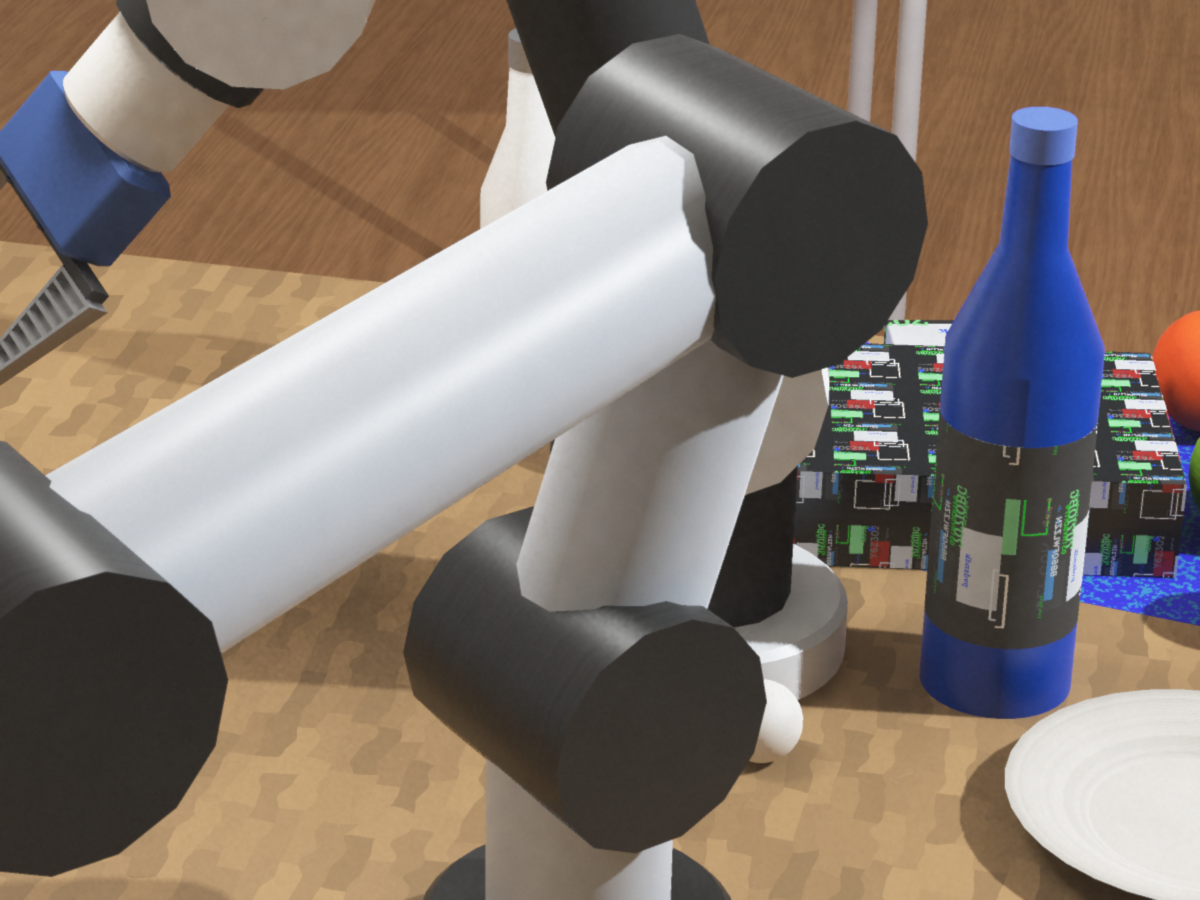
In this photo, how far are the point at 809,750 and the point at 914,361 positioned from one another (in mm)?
332

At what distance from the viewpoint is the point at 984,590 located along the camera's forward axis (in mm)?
1566

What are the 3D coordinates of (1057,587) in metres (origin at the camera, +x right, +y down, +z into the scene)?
(0.222, 0.067, 1.570)

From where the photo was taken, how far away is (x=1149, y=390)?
5.897 feet

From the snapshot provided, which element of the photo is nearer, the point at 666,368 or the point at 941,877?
the point at 666,368

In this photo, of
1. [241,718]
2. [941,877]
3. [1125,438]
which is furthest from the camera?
[1125,438]

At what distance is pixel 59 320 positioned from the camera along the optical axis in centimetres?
156.3

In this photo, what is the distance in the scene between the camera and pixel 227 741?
5.128ft

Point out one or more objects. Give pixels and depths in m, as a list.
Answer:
- bottle (1015, 452): 1.529 m

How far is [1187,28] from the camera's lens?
446.7cm

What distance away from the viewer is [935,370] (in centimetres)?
181.4

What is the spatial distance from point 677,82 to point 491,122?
9.367ft

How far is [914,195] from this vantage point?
49.38 inches

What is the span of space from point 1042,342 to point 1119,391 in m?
0.30

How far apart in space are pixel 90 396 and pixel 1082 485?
2.068 feet

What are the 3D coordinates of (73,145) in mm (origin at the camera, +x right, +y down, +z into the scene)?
(-252, -146, 1551)

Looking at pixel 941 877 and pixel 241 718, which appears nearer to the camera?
pixel 941 877

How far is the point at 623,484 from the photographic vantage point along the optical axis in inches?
50.01
